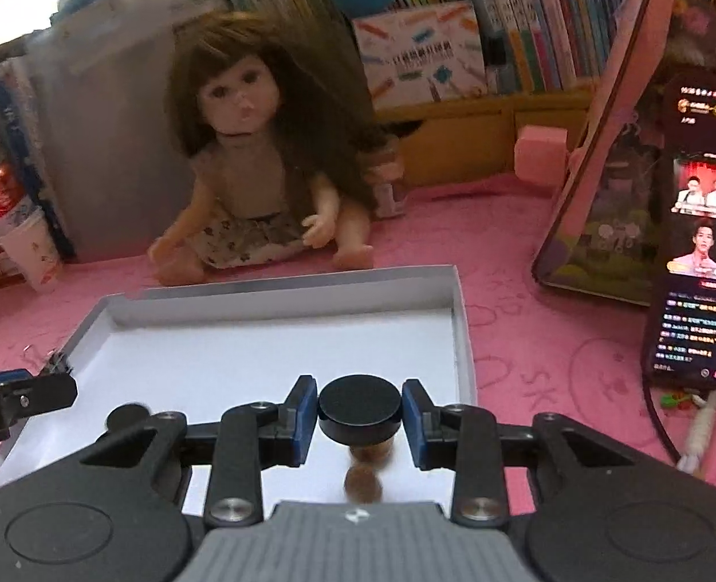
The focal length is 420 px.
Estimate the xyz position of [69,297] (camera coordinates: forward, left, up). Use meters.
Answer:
(0.421, 0.340, -0.008)

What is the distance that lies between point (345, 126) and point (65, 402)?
29.4cm

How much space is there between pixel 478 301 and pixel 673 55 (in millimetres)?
206

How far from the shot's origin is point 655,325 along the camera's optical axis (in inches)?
7.53

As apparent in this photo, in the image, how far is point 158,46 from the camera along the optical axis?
36.7 cm

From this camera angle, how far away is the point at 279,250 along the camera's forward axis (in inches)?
14.65

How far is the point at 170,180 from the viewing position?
1.447 ft

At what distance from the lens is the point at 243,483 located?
0.065 metres

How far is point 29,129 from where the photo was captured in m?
0.395

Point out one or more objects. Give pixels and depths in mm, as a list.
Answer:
- pink toy house (599,144): 203 mm

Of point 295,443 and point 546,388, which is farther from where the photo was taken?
point 546,388

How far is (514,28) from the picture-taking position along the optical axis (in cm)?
33.8

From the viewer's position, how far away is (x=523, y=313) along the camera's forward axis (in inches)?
10.74

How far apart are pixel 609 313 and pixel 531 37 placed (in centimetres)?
27.9

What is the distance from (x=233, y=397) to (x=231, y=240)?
0.190 meters

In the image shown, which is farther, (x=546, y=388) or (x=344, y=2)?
(x=344, y=2)

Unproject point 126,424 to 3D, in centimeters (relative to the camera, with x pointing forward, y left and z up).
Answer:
(23.5, 14.8, -8.6)

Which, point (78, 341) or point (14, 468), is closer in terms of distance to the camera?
point (14, 468)
